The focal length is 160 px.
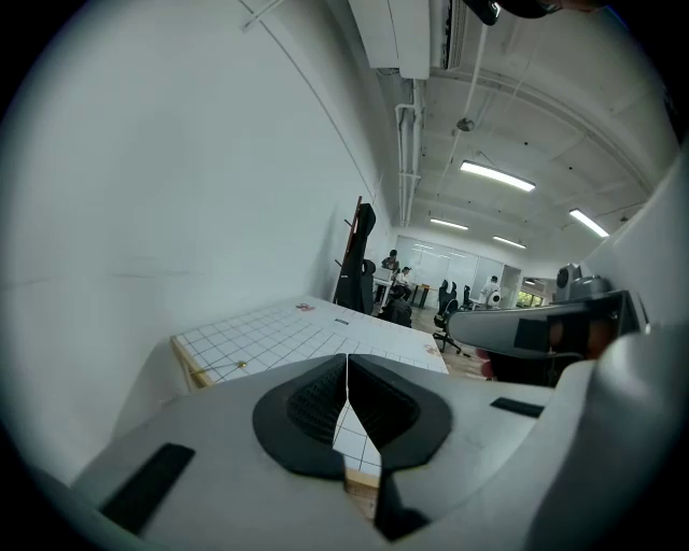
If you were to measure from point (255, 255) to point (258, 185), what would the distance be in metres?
0.344

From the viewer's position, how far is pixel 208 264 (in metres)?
0.534

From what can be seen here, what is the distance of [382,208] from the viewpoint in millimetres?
3394

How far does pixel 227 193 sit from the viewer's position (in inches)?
20.88

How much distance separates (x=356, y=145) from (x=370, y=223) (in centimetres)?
91.6

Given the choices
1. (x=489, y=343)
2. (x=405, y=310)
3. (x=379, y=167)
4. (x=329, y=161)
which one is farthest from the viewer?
(x=379, y=167)

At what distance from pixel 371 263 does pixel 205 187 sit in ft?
5.044

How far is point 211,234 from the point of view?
1.703 feet

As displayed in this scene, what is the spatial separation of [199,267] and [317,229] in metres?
0.878

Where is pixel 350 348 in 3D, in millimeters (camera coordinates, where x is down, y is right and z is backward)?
(333, 17, -686)

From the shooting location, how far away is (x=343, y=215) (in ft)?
5.439

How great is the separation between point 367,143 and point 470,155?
224.7 centimetres

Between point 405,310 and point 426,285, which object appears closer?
point 405,310

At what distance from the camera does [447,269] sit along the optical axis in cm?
461.0

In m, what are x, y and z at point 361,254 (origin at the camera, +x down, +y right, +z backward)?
(-0.174, 0.132, -1.459)

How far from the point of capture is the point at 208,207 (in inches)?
18.68

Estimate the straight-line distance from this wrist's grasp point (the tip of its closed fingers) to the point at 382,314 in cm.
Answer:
144.7

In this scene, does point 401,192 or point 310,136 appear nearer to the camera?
point 310,136

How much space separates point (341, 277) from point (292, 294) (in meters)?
0.491

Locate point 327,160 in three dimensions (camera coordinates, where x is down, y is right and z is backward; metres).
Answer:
(-0.882, -0.147, -1.116)

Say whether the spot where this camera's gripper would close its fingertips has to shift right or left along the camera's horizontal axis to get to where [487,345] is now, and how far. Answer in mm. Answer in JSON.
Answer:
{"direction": "right", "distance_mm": 87}

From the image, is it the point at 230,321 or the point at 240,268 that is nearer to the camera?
the point at 230,321

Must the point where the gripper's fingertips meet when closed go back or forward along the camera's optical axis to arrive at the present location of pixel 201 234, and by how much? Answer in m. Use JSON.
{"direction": "forward", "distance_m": 0.371}

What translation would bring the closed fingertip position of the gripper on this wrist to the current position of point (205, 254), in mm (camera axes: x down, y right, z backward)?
(-128, -557, -402)

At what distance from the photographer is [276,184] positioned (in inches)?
29.61

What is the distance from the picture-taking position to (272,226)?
821 millimetres

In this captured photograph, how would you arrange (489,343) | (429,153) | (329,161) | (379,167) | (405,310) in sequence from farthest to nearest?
(429,153)
(379,167)
(405,310)
(329,161)
(489,343)
